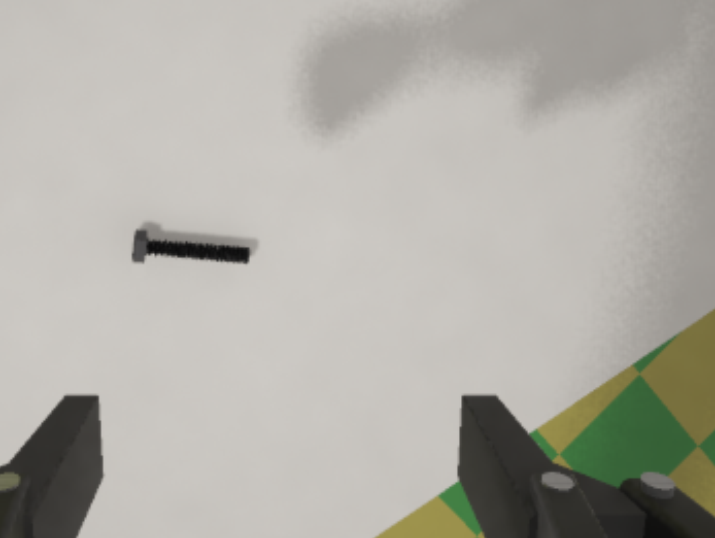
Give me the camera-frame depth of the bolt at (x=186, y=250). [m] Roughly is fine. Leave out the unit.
0.29
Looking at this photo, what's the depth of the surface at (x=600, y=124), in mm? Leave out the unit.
348
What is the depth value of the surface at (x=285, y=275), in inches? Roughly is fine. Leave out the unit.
12
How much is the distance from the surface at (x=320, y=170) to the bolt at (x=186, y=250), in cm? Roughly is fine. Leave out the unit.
7
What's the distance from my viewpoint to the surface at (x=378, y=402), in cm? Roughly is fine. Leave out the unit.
34
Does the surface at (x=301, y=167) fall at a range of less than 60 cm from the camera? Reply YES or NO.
YES.
